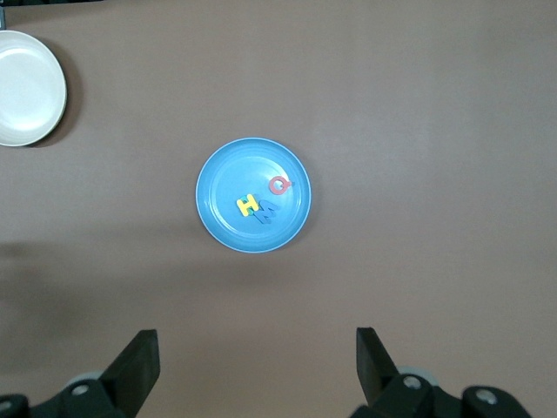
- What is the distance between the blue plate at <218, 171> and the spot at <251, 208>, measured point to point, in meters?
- around 0.088 m
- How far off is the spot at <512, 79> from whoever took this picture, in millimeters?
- around 558 mm
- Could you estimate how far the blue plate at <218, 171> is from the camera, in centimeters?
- around 59.0 cm
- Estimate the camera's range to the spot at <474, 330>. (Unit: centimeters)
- around 59.5 cm
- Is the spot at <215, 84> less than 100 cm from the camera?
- yes
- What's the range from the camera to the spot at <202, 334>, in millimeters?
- around 628 mm
